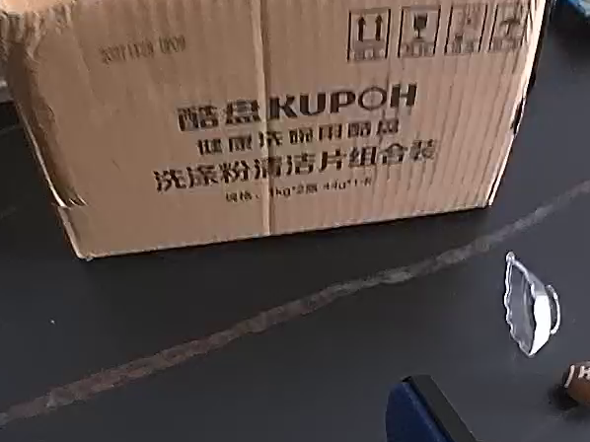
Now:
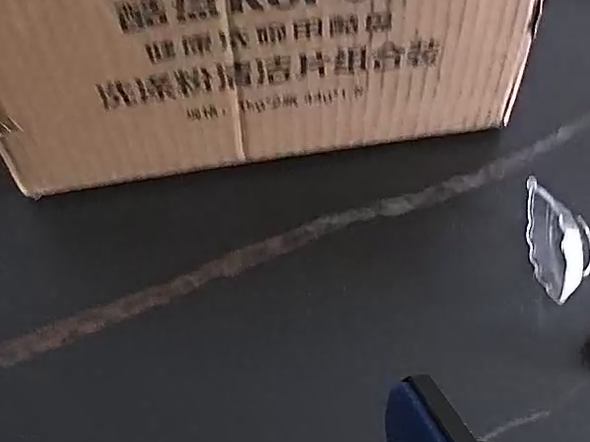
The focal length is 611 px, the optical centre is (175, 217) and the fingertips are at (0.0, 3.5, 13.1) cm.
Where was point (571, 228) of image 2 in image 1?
[541, 295]
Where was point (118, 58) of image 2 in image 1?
[175, 151]
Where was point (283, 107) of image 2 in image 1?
[306, 192]
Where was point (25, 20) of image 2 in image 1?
[101, 116]
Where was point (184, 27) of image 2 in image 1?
[231, 128]
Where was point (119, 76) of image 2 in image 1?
[174, 165]
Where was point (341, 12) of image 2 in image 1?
[359, 119]
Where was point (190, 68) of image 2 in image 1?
[233, 161]
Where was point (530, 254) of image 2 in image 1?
[507, 317]
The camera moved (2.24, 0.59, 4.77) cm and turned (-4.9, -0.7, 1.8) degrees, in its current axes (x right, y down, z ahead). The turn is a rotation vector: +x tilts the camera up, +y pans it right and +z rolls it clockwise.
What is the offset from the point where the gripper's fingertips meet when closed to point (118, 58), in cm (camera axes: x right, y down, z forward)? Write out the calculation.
In image 1: (175, 151)
Lens distortion: small
Without the rotation = (175, 151) rotated by (4.9, 0.7, -1.8) degrees = (180, 97)
Parallax in x = 180 - 118 = 62 px
Pixels from centre = 180 - 175 = 5 px
Depth = (focal length * move right - pixels from centre * move ahead) / parallax = (611 * 2.24 - 5 * 4.77) / 62 = (1368.64 - 23.85) / 62 = 1344.79 / 62 = 21.7 cm
Right of the camera = (x - centre x) * depth / focal length = (118 - 175) * 21.7 / 611 = -2.0 cm
Down from the camera = (y - centre y) * depth / focal length = (58 - 217) * 21.7 / 611 = -5.6 cm
From the fingertips = (right, down, depth) - fingertips = (-2.0, -5.6, 21.7) - (0.0, 3.5, 13.1) = (-2.0, -9.1, 8.6) cm
Between the fingers? no
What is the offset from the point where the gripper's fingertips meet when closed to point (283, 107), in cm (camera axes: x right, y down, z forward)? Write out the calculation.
In image 1: (306, 192)
Lens distortion: small
Without the rotation = (306, 192) rotated by (4.9, 0.7, -1.8) degrees = (313, 135)
Parallax in x = 313 - 283 = 30 px
Pixels from centre = 313 - 175 = 138 px
Depth = (focal length * move right - pixels from centre * move ahead) / parallax = (611 * 2.24 - 138 * 4.77) / 30 = (1368.64 - 658.26) / 30 = 710.38 / 30 = 23.7 cm
Right of the camera: about 4.3 cm
Down from the camera: about -4.4 cm
From the fingertips = (right, down, depth) - fingertips = (4.3, -4.4, 23.7) - (0.0, 3.5, 13.1) = (4.3, -7.9, 10.6) cm
Between the fingers? no
